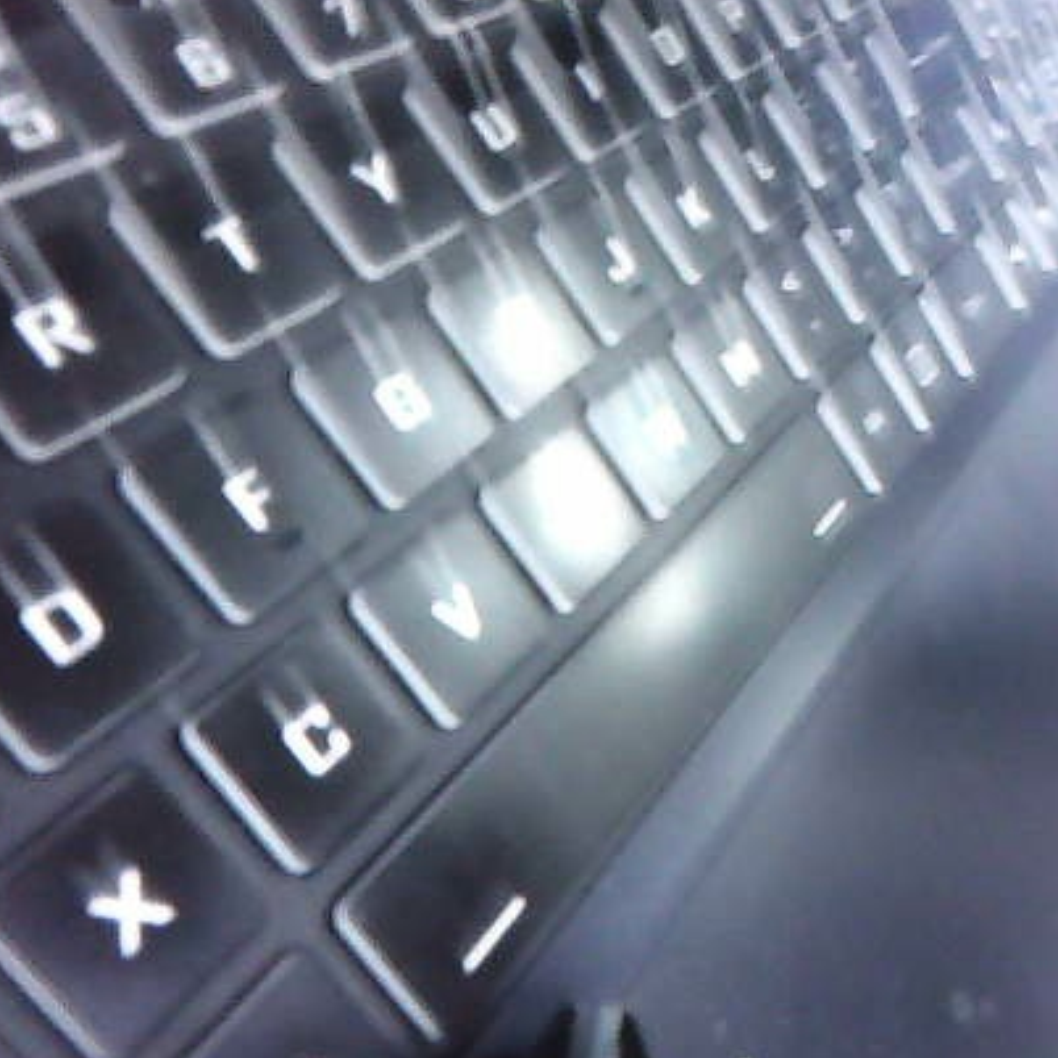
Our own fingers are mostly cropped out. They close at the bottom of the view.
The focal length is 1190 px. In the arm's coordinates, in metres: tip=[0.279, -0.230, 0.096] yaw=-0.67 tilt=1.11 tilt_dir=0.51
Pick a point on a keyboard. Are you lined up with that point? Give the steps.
Keyboard: at (401, 330)
Where the gripper would land if it went straight down: (515, 1029)
Gap right in the picture ≈ -0.023 m
Gap up in the picture ≈ 0.058 m
Picture right, in the arm's axes = (cos(yaw), sin(yaw)) = (cos(-0.67), sin(-0.67)) = (0.784, -0.621)
Picture up, in the arm's axes = (-sin(yaw), cos(yaw)) = (0.621, 0.784)
Move = gap right × picture right + gap up × picture up = -0.023 × (0.784, -0.621) + 0.058 × (0.621, 0.784) = (0.018, 0.060) m
Goal = tip + move = (0.279, -0.230) + (0.018, 0.060) = (0.297, -0.170) m
Length of the move = √(0.018² + 0.060²) = 0.063 m
Lined up (within 0.02 m)? 0.063 ≥ 0.02, so no
